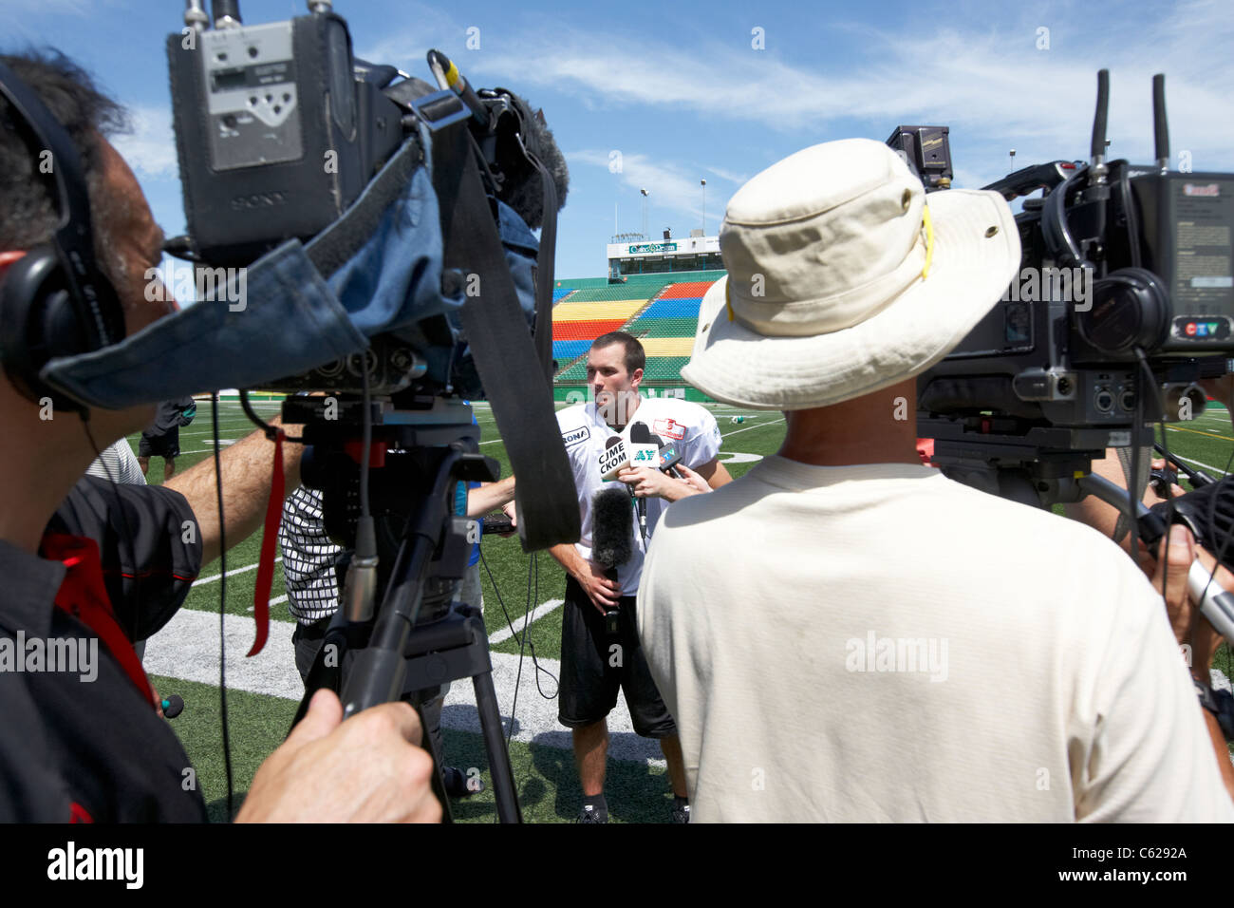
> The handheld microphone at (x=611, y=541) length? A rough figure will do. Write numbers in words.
three hundred forty millimetres
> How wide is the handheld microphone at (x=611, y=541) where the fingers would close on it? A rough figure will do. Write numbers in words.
ninety-seven millimetres
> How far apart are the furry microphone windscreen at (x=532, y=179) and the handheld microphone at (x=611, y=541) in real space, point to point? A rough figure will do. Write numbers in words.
one thousand two hundred thirty-one millimetres
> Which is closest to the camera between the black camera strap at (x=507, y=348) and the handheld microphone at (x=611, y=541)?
the black camera strap
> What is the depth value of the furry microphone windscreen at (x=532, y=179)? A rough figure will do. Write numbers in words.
nine hundred two millimetres
